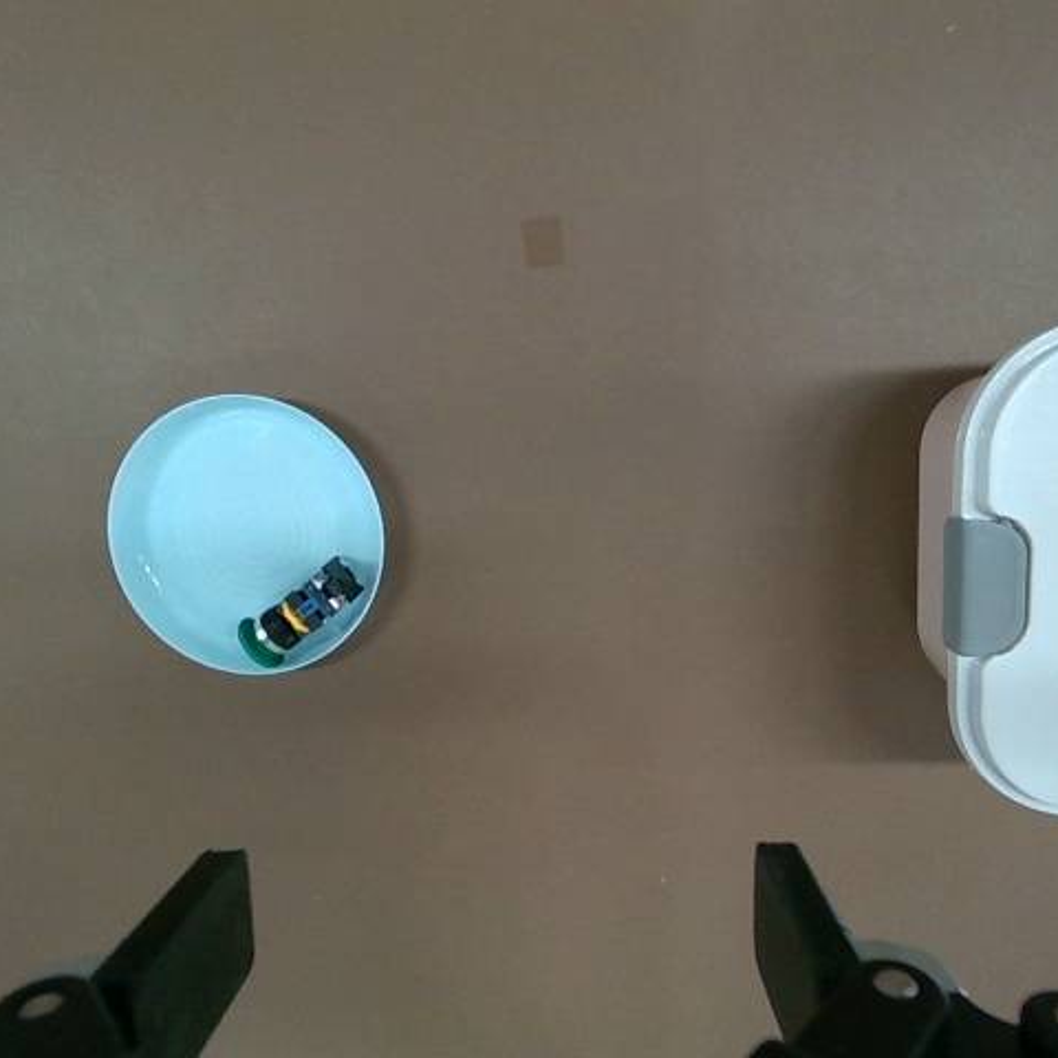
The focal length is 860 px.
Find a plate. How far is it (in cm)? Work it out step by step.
Location: (234, 497)
Edges: (245, 395), (245, 673)
Size in the image = 673 - 395 = 278 px
True size: about 18.3 cm
Distance from the camera = focal length * true size / size in the image = 860 * 18.3 / 278 = 56.6 cm
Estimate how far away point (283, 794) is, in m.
0.600
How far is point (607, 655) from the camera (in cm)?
56.5
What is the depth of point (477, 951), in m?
0.610
